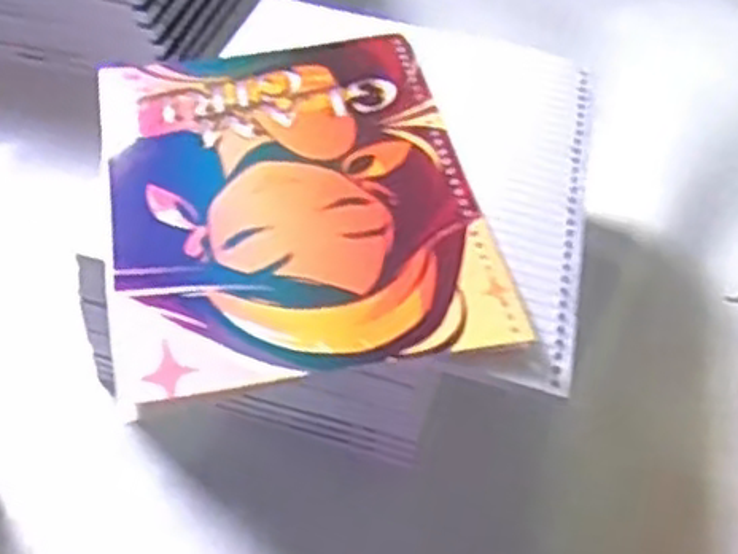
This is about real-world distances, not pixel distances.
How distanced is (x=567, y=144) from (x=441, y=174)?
0.213 feet

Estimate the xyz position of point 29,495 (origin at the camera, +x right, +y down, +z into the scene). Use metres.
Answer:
(-0.138, 0.089, 0.404)

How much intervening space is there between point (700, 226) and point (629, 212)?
0.036 metres

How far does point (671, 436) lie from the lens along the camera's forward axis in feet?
1.419

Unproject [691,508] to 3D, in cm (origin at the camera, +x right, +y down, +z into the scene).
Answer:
(13.1, 9.4, 40.6)

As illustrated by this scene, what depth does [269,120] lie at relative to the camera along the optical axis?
436 millimetres

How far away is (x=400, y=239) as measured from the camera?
0.386 metres

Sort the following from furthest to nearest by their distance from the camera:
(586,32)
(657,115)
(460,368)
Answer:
1. (586,32)
2. (657,115)
3. (460,368)

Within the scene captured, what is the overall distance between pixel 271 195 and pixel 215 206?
2.3cm

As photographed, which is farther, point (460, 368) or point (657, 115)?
point (657, 115)

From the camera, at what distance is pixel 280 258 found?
0.380 meters

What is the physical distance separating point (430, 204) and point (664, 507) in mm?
157

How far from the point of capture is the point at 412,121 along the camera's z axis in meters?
0.436

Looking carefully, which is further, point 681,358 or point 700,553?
point 681,358

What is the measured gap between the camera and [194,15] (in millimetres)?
599

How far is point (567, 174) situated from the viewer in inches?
16.77

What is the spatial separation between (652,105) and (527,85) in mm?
134

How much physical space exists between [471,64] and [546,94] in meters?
0.039

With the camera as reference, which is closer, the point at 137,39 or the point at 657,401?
the point at 657,401

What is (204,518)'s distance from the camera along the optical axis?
1.334 feet

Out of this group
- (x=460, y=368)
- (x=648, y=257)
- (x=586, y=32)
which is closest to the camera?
(x=460, y=368)

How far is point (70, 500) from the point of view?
0.405 m

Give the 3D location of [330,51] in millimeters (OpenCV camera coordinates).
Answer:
(-18, -107, 471)
